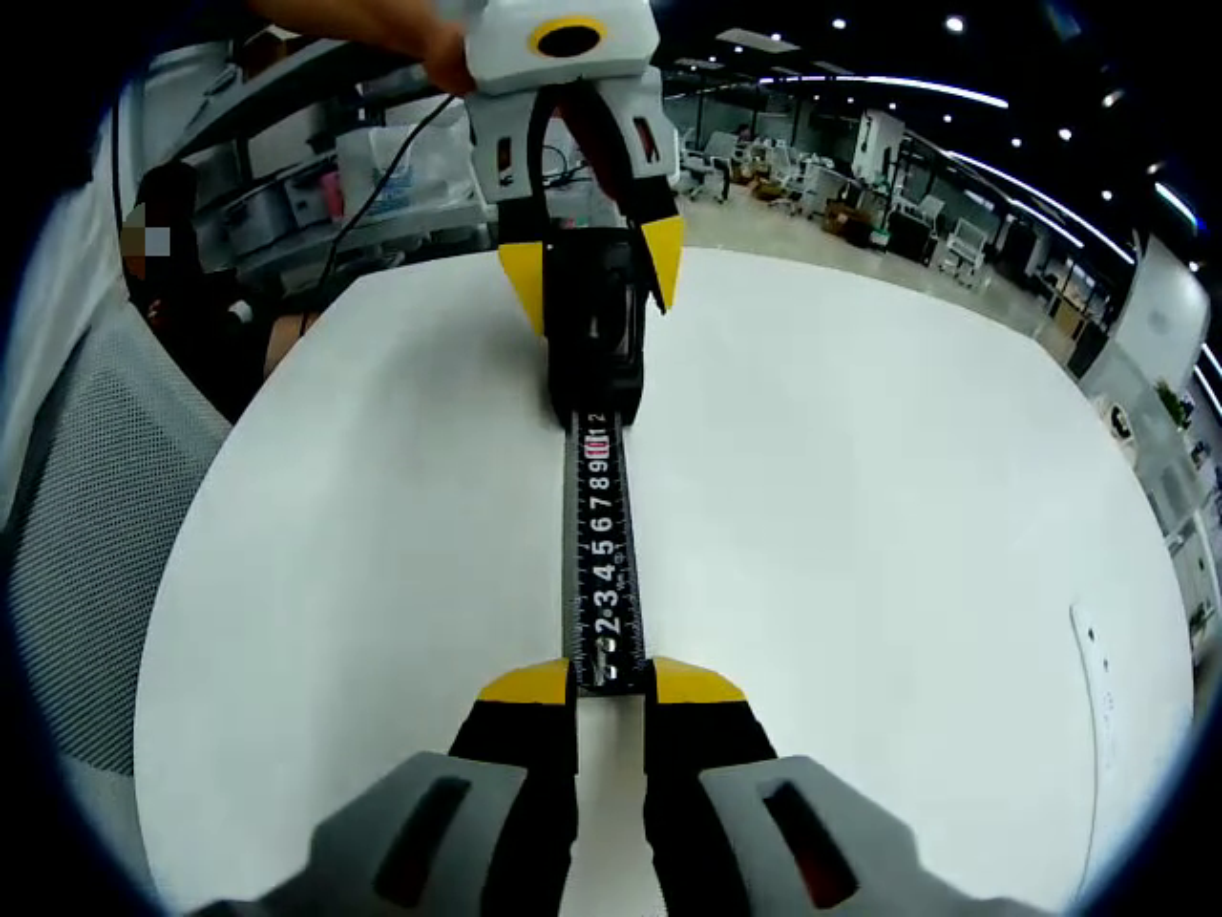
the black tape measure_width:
0.021 metres.
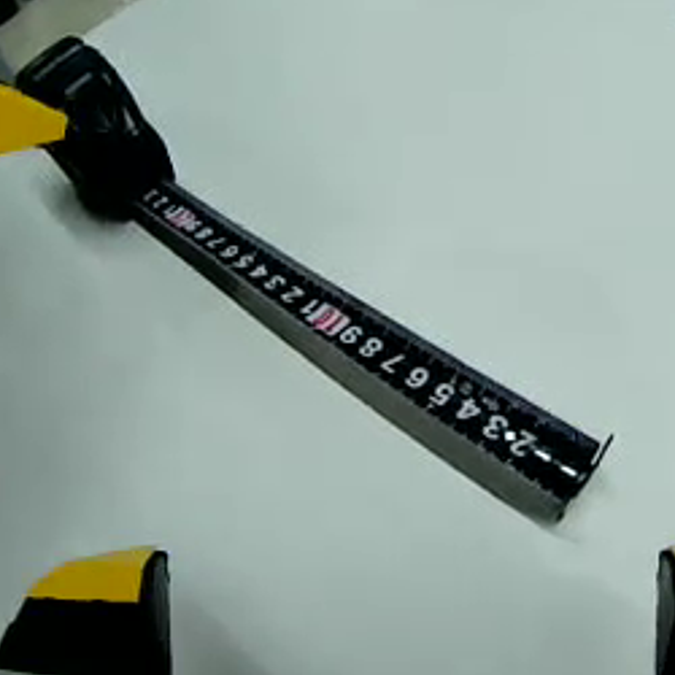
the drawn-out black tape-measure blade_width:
0.027 metres.
